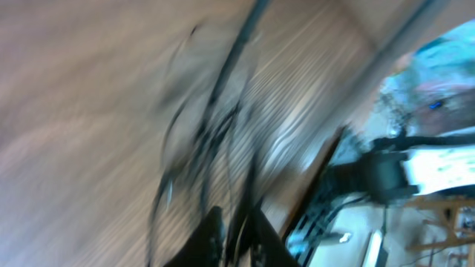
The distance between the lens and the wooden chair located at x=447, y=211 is 171.0 centimetres.
